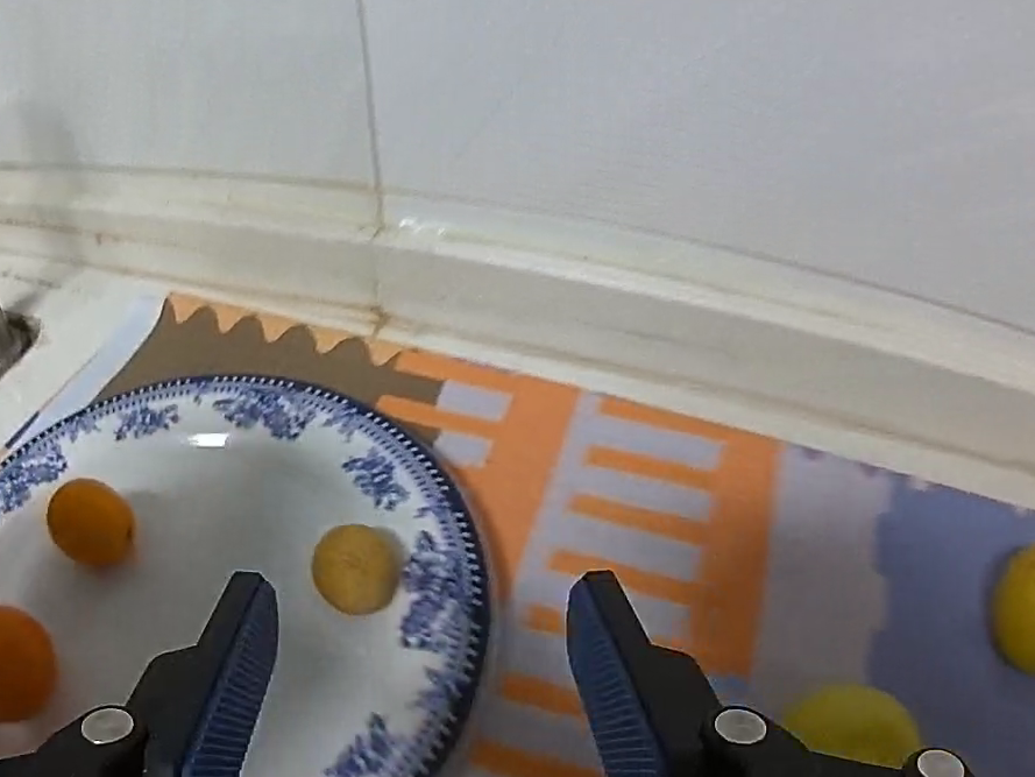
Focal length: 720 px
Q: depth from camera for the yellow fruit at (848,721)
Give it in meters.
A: 0.147 m from the camera.
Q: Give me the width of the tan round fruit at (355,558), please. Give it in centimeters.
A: Around 2.8 cm, I'd say.
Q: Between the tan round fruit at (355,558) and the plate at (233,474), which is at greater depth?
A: The plate is further.
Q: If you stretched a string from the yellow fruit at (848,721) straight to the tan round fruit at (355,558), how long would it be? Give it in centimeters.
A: About 15.3 cm apart.
